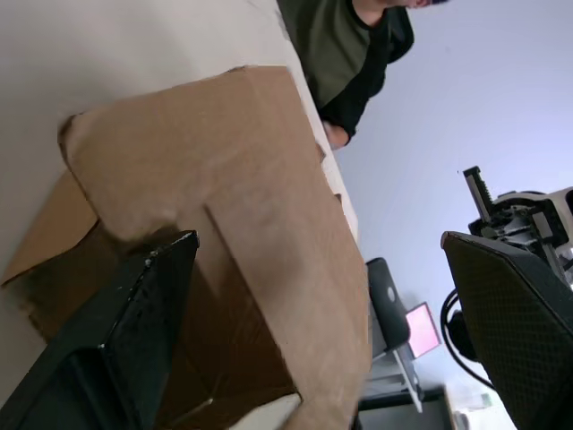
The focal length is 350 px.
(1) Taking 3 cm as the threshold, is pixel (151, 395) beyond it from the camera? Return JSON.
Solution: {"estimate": true}
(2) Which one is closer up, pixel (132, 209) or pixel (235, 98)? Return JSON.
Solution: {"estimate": "pixel (132, 209)"}
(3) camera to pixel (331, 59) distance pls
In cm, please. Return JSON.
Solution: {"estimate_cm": 92.5}
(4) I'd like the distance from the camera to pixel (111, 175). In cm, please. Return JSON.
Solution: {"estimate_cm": 7.7}
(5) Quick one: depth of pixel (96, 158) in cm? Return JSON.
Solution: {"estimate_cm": 7.4}
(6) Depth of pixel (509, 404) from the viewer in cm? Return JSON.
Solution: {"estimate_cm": 7.2}
